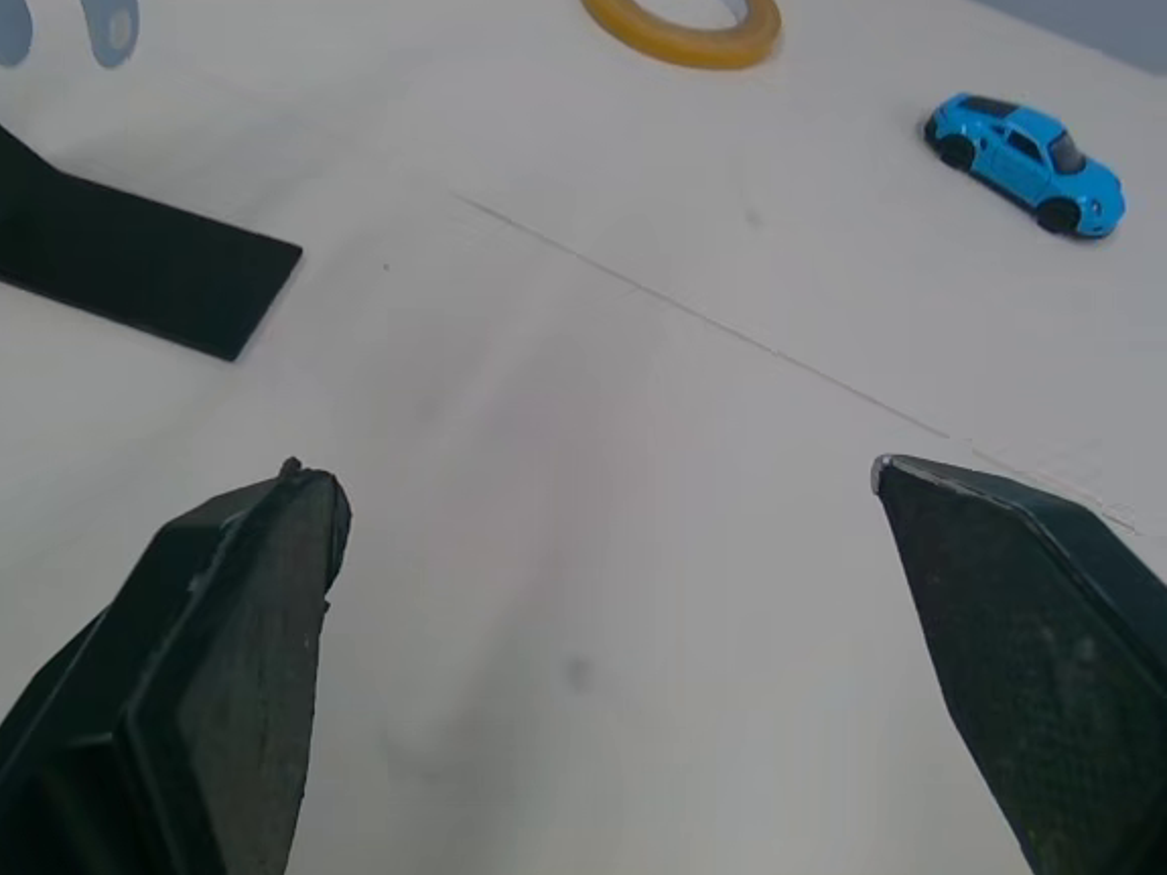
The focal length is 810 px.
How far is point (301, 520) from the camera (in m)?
0.09
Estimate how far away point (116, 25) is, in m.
0.20
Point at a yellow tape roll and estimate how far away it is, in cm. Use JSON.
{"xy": [741, 45], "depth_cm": 42.4}
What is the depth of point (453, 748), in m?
0.20
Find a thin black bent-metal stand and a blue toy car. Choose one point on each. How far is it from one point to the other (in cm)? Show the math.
Thin black bent-metal stand: pixel (167, 273), depth ≈ 27.1 cm
Blue toy car: pixel (1011, 147), depth ≈ 39.0 cm
Gap in the image plane ≈ 37.1 cm
Depth gap = 39.0 − 27.1 = 11.9 cm
Distance = √(gap in the image plane² + depth gap²) = √(37.1² + 11.9²) = 39.0 cm
